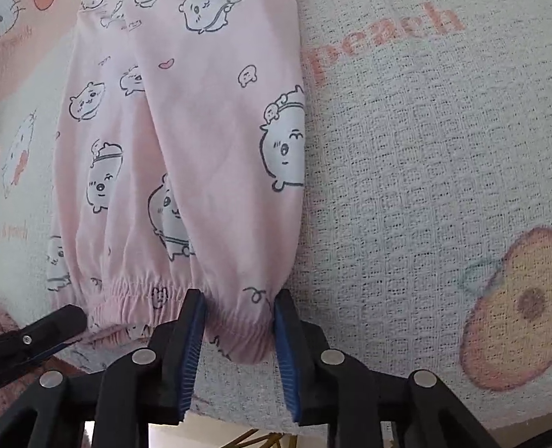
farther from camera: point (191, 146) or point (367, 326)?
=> point (191, 146)
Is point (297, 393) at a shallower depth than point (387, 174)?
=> Yes.
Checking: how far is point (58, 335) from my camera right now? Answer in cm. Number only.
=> 14.6
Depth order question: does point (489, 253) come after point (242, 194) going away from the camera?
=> No.
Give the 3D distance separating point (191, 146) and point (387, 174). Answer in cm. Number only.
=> 8.3
